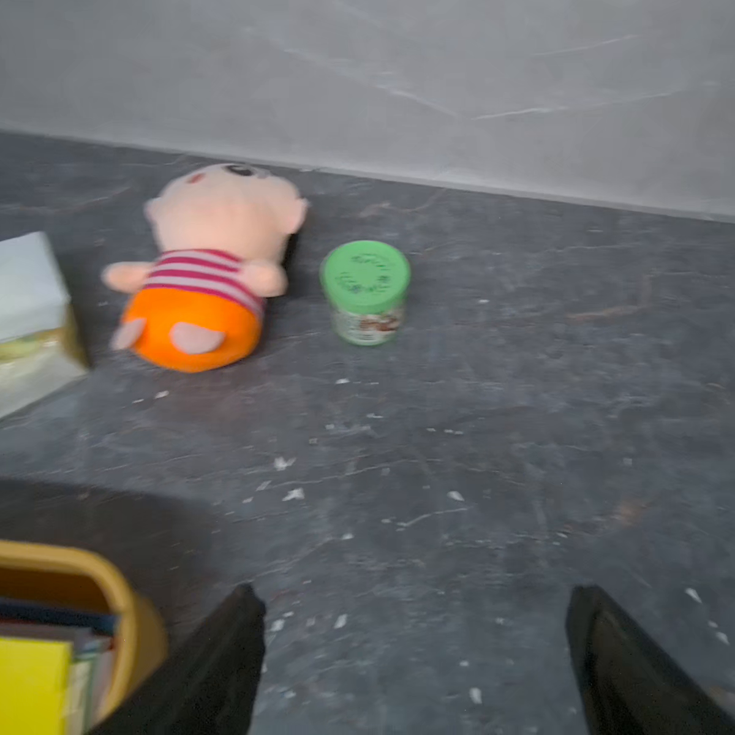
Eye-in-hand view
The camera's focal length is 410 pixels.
Seen from the gripper's frame, the fingertips reach the green-lidded jar at (366, 266) by moving 5.1 centimeters left, 0.8 centimeters up and 26.6 centimeters forward.
Only counting the approach direction, the plush toy at (223, 215) is forward of the fingertip plane by 25.6 centimeters.
The side of the gripper that the plush toy at (223, 215) is on is the left.
